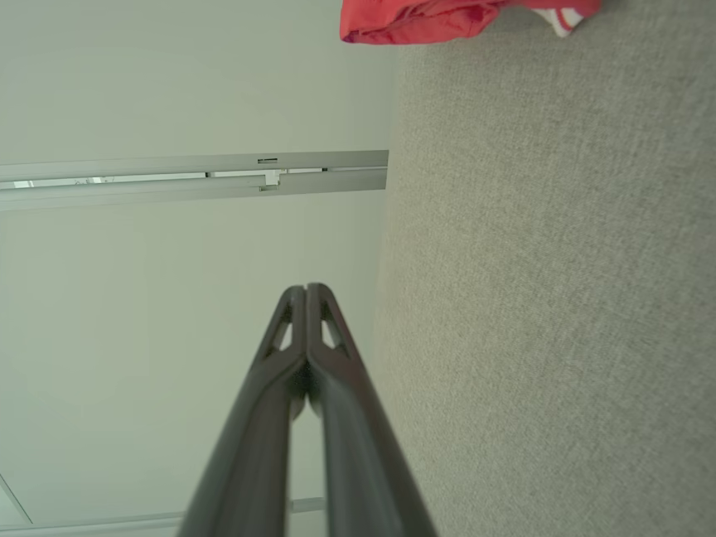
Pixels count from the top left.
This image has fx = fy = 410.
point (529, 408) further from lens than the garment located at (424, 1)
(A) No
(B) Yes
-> B
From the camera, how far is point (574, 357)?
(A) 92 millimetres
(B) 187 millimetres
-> B
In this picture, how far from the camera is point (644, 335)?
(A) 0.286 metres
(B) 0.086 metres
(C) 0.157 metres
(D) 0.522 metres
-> C
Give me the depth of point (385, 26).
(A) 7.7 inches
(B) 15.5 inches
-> A
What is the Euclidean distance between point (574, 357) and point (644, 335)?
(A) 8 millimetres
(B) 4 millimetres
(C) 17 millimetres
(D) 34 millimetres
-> D
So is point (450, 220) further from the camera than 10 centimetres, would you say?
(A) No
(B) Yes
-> B
